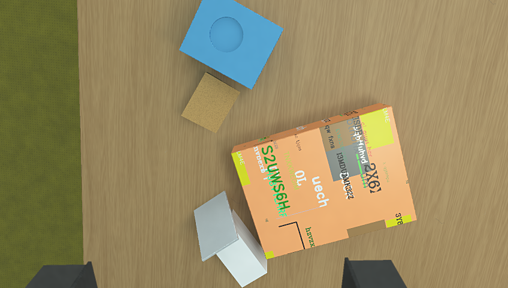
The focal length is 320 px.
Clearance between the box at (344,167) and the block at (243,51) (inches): 2.7
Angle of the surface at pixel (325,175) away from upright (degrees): 90
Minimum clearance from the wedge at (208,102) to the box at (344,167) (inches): 1.2
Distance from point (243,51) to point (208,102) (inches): 3.7
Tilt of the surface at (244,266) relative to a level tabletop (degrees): 0
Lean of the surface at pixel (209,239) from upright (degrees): 31
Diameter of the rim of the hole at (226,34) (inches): 1.5
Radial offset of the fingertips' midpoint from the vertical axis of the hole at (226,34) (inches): 4.1
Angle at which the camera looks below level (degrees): 78
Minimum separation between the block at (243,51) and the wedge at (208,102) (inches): 0.4
